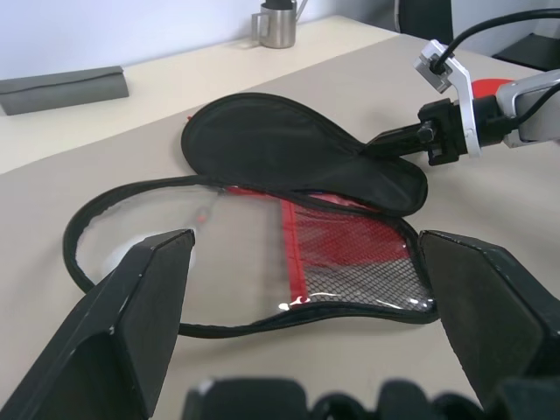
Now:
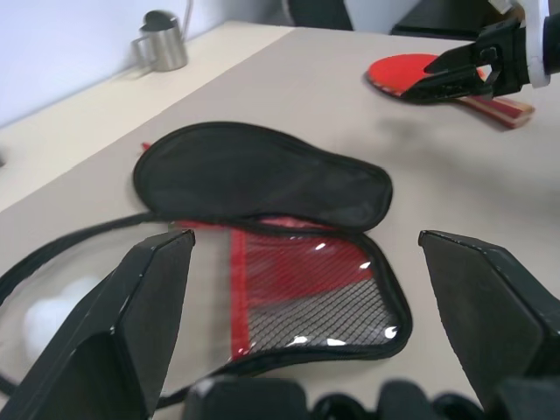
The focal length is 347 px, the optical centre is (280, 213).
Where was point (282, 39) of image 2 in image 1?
[384, 42]
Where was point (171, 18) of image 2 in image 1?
[292, 0]
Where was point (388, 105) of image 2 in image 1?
hidden
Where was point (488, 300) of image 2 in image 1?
on the gripper
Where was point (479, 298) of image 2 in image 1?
on the gripper
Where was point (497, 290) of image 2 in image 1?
on the gripper
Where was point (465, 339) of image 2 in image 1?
on the gripper
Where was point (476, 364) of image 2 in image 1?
on the gripper
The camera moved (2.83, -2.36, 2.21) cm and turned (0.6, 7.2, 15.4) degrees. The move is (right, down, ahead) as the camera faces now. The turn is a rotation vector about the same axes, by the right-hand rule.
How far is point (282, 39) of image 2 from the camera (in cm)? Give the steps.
Same point in image 1: (384, 42)
Lens distortion: small
With the camera's turn undone = (384, 42) rotated by (-0.6, -7.2, -15.4) degrees = (291, 35)
Shift in x = 291 − 282 = 9 px, too small to triangulate
Estimated depth ≈ 72.3 cm
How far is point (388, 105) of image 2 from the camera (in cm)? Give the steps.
Same point in image 1: hidden, so can't triangulate
Estimated depth ≈ 45.7 cm
